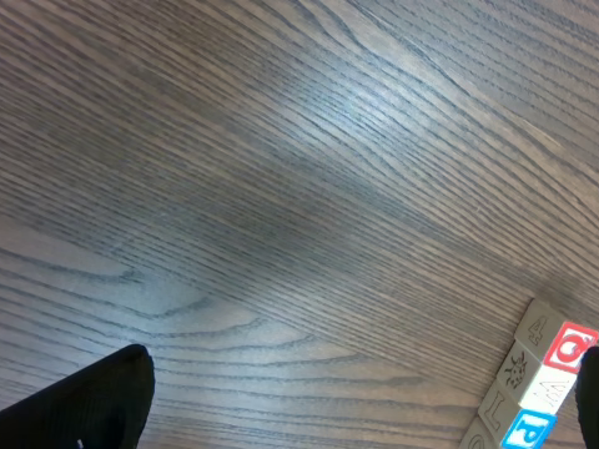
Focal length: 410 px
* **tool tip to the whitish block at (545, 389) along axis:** 10.5 cm
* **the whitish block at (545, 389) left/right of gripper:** right
